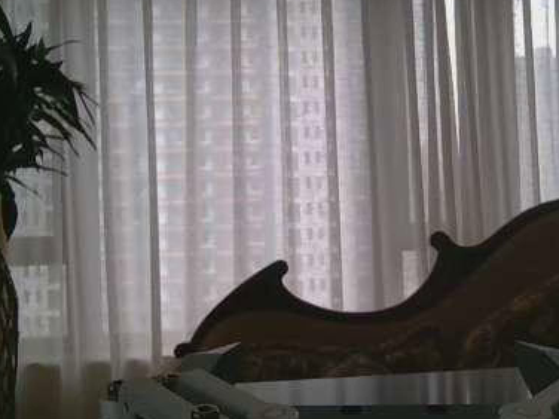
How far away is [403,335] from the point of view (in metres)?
1.764

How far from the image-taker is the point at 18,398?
2.525 meters

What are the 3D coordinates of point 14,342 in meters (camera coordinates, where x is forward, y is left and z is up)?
(1.906, 0.818, -0.414)

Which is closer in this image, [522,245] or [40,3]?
[522,245]

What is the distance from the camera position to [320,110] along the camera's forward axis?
2546 mm

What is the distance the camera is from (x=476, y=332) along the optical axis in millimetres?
1702

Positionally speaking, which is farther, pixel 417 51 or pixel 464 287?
pixel 417 51

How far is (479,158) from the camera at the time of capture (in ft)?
8.370

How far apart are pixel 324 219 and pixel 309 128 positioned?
0.398m

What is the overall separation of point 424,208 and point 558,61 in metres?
0.935

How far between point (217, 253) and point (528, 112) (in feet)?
5.007

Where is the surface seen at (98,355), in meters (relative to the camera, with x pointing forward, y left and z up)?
(2.523, 0.747, -0.611)

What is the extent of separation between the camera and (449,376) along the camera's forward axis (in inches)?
28.58

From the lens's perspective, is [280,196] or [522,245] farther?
[280,196]

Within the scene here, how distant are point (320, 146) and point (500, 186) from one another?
2.727ft

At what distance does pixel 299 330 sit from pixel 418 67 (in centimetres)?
135.9

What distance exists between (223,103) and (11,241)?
1.034 m

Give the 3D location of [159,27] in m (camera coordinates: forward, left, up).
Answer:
(2.567, 0.503, 0.774)

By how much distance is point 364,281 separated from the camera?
2511mm

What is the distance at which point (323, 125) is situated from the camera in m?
2.542

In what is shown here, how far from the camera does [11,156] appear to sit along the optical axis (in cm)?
188.7
